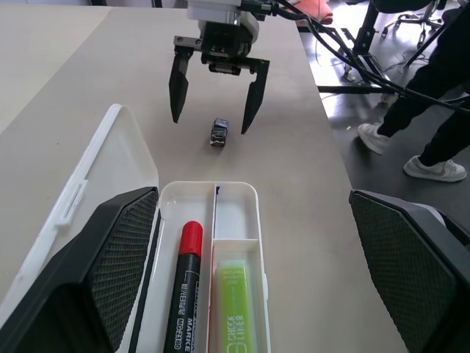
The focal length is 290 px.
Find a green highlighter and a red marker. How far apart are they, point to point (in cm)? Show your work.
Green highlighter: pixel (236, 334), depth ≈ 16.4 cm
Red marker: pixel (183, 309), depth ≈ 17.6 cm
Difference in the image plane ≈ 3.3 cm
Depth difference = 17.6 - 16.4 = 1.2 cm
Distance = √(difference in the image plane² + depth difference²) = √(3.3² + 1.2²) = 3.5 cm
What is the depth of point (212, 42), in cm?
24.9
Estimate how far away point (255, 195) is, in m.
0.237
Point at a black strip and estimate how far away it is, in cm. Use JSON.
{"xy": [137, 323], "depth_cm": 17.6}
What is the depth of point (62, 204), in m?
0.119
